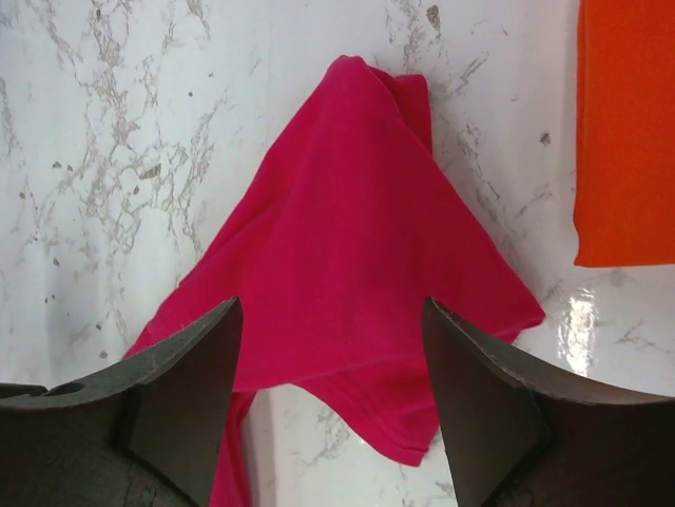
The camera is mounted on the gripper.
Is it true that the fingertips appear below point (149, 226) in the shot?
Yes.

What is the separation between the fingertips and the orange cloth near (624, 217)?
About 11.9 cm.

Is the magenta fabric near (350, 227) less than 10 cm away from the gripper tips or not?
yes

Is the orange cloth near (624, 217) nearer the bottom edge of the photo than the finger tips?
No.

